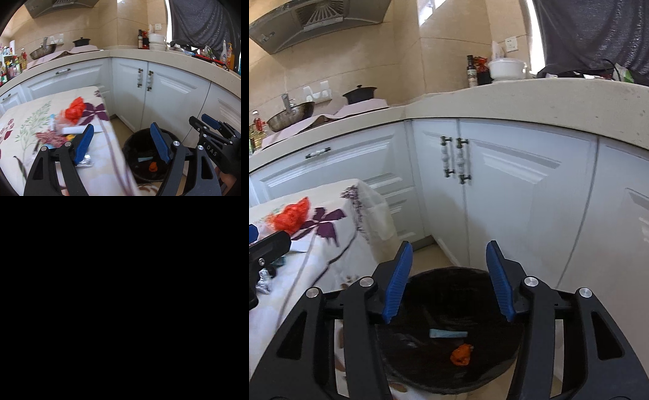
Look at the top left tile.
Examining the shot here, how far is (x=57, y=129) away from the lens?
166mm

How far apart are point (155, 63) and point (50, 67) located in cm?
68.2

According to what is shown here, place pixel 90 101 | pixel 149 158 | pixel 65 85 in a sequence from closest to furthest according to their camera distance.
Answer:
pixel 90 101 → pixel 149 158 → pixel 65 85

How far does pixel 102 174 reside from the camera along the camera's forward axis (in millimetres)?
121

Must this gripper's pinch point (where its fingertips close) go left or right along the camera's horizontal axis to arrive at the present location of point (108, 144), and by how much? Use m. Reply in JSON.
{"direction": "left", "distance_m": 0.027}

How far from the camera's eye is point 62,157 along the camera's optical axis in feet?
0.16

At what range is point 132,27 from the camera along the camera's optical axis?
2.501ft

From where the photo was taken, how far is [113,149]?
0.17m

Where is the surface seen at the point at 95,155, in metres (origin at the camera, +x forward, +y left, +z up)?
(0.154, 0.052, -0.106)

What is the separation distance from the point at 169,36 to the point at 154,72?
0.76 m

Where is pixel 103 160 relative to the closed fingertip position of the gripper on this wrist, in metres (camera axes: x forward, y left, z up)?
(0.015, 0.033, -0.076)

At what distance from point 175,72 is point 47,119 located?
54.3 centimetres

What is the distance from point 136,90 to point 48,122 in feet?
1.80

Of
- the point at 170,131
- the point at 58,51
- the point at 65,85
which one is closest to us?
the point at 170,131

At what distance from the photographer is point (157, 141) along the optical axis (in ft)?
0.28

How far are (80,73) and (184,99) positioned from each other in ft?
2.33

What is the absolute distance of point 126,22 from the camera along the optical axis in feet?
2.28

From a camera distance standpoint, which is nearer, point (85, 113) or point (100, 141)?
point (100, 141)

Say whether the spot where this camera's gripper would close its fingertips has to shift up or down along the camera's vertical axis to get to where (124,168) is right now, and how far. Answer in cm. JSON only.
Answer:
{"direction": "down", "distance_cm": 8.4}

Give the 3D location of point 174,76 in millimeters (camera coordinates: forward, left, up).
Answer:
(365, -242, 114)

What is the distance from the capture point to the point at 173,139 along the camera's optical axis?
0.38 metres

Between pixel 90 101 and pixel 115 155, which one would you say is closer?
pixel 115 155

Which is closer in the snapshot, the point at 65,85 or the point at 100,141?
the point at 100,141

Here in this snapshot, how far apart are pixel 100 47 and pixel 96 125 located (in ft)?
3.92

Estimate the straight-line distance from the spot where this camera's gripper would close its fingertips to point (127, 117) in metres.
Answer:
0.76

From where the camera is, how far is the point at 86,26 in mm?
867

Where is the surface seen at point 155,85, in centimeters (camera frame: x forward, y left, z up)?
(48.4, -18.5, 8.8)
